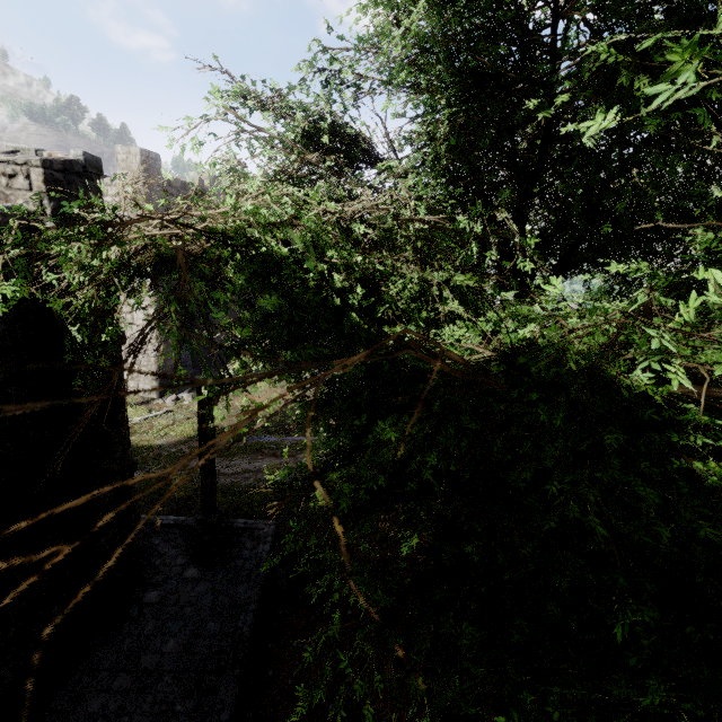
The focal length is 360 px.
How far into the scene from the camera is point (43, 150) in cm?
616

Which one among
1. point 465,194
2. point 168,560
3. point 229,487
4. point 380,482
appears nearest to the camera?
point 380,482

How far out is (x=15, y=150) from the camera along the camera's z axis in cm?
590

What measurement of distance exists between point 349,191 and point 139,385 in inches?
767

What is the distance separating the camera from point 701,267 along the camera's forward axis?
1.24 meters

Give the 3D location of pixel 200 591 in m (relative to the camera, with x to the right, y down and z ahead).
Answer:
(-3.84, 5.51, 8.62)

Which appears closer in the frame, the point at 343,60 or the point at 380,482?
the point at 380,482

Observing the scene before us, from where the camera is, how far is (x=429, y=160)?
5316 millimetres

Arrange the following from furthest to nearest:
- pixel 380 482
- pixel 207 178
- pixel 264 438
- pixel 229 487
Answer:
pixel 207 178 > pixel 264 438 > pixel 229 487 > pixel 380 482

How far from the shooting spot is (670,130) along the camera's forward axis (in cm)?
319

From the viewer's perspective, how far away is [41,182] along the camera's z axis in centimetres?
523

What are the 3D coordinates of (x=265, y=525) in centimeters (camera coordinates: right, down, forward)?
(-281, 485, 1066)

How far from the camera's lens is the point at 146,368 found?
1962cm

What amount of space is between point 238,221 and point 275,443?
14849 millimetres

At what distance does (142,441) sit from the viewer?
1570 cm

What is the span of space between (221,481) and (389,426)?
13789 mm

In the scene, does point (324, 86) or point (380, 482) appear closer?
point (380, 482)

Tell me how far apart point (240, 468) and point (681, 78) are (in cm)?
1526

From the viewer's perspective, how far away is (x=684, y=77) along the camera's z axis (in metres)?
1.30

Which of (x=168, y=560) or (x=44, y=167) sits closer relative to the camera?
(x=44, y=167)

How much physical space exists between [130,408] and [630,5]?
67.6 ft

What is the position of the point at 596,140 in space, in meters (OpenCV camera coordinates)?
(2.09, -1.96, 3.21)

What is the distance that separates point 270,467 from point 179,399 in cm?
847
